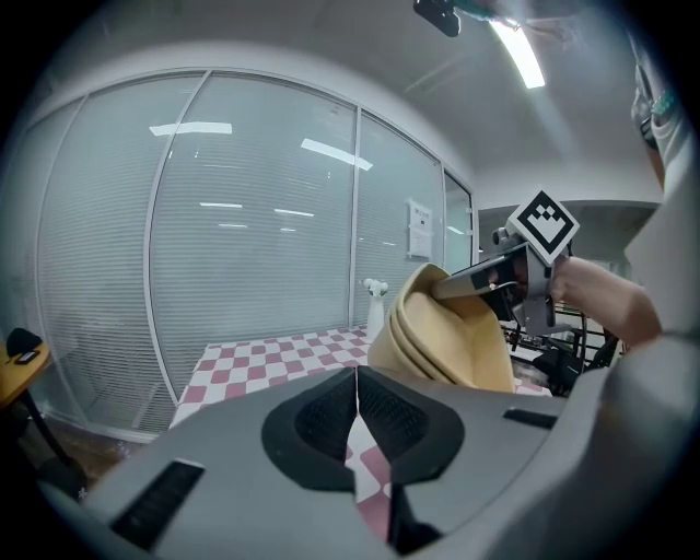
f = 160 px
Q1. is the spot at pixel <220, 260> nearer to camera compared to the spot at pixel <476, 158>
A: No B: Yes
A1. B: Yes

Q2. is the spot at pixel <405, 221> nearer to camera compared to the spot at pixel <447, 213>
A: Yes B: No
A2. A: Yes

Q3. is the spot at pixel <365, 176> nearer to camera compared to the spot at pixel <433, 230>
A: No B: Yes
A3. B: Yes

Q4. I'm wondering how far the spot at pixel <405, 221> is from the spot at pixel <433, 230>.
A: 0.11 m B: 0.78 m C: 0.40 m D: 0.21 m
A4. C: 0.40 m

Q5. Depth to the spot at pixel <358, 334>, please.
A: 0.61 m B: 1.31 m C: 0.90 m D: 1.91 m
A5. C: 0.90 m

Q6. Could you work out the distance between the spot at pixel <447, 213> and the spot at pixel <220, 260>?
A: 2.03 m B: 4.31 m
A6. A: 2.03 m

